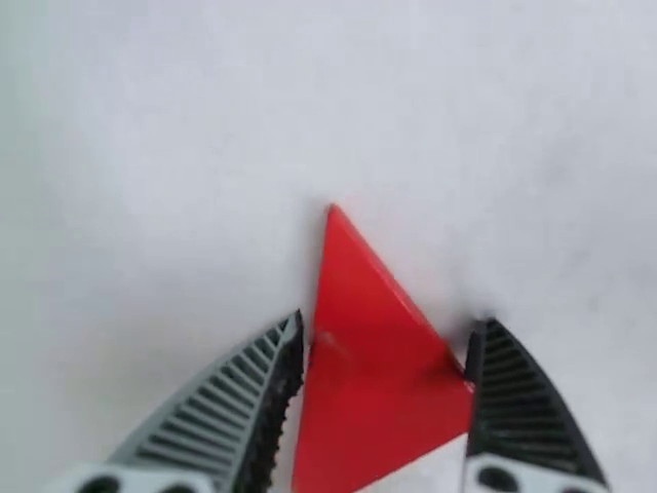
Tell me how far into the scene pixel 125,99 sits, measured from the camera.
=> Approximately 109 millimetres.
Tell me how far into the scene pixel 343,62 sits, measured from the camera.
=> Approximately 102 millimetres.
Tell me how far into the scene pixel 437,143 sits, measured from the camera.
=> Approximately 107 millimetres.
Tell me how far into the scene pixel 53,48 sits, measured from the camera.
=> Approximately 106 millimetres.
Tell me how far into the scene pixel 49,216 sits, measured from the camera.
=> Approximately 121 millimetres.
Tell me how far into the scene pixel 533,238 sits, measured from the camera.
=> Approximately 116 millimetres.
